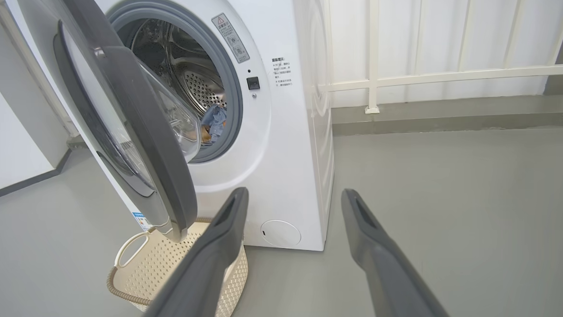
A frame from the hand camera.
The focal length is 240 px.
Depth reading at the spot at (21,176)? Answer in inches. ~48.6 inches.
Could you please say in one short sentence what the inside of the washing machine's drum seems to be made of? The drum seems to be made of metal.
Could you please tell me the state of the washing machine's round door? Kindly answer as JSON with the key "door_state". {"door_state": "open"}
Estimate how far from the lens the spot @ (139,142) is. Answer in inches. ~9.1 inches.
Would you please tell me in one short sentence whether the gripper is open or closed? The gripper is open.
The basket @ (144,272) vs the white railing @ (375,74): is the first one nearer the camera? Yes.
